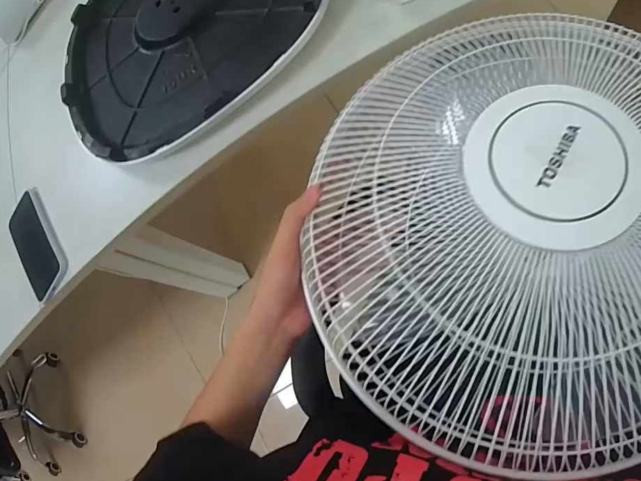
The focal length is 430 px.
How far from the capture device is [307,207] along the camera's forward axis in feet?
1.155

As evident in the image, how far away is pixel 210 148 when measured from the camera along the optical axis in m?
0.444

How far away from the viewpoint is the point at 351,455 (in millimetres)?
259

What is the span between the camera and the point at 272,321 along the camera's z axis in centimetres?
36.7

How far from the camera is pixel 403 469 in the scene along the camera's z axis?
237 mm

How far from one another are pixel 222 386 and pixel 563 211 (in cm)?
32.1

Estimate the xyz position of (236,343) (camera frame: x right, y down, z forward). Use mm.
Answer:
(-77, 91, 370)

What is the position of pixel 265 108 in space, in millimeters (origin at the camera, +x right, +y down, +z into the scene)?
(-62, -138, 437)

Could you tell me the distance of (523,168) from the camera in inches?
10.18

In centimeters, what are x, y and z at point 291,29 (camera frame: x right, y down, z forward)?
(-4.0, -21.9, 41.0)

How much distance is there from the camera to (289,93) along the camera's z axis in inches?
17.07

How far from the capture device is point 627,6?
0.728m

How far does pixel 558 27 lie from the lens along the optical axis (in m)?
0.309
